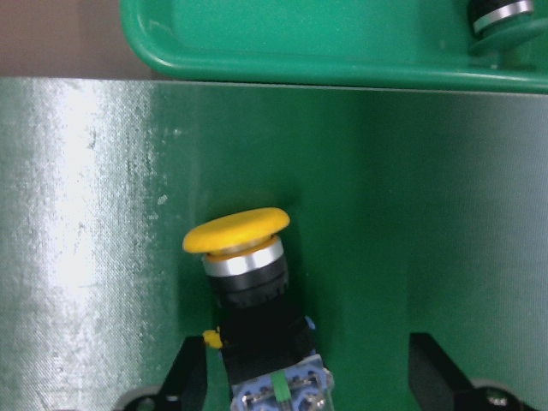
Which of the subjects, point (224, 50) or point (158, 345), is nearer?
point (158, 345)

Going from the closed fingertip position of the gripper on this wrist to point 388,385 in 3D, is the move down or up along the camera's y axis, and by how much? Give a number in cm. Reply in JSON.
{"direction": "down", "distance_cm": 2.1}

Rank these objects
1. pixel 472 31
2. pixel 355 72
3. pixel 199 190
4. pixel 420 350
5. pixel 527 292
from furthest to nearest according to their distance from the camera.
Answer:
1. pixel 472 31
2. pixel 355 72
3. pixel 527 292
4. pixel 199 190
5. pixel 420 350

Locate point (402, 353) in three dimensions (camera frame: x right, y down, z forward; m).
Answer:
(0.055, 0.064, 0.172)

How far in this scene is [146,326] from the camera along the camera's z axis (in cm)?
15.8

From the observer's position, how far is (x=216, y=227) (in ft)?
0.48

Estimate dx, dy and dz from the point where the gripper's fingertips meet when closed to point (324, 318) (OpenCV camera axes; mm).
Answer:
(9, -10, 6)

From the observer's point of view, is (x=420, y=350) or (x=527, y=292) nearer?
(x=420, y=350)

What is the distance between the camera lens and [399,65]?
20.7cm

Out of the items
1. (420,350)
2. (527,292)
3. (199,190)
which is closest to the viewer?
(420,350)

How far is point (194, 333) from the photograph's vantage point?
16.1 centimetres

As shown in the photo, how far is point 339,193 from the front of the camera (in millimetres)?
163

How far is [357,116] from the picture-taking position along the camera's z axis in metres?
0.16

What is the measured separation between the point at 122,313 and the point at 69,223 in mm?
40

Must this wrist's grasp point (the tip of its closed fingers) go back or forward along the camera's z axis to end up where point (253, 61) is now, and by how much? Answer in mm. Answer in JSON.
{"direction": "forward", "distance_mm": 37}

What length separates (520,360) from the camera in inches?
7.06

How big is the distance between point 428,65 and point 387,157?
80mm

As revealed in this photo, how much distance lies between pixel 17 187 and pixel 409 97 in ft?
0.51

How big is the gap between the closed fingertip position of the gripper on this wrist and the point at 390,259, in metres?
0.05

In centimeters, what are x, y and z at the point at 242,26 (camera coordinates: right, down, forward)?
(-1.8, -9.8, 21.7)

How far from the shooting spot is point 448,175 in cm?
16.8

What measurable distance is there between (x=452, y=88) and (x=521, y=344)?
5.15 inches

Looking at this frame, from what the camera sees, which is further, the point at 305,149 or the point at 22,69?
the point at 22,69

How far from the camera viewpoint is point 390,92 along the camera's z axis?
16.2cm

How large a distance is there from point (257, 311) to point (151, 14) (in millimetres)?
151

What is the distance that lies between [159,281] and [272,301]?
4.7 cm

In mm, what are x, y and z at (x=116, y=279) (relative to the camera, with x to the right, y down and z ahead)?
(-62, 29, 156)
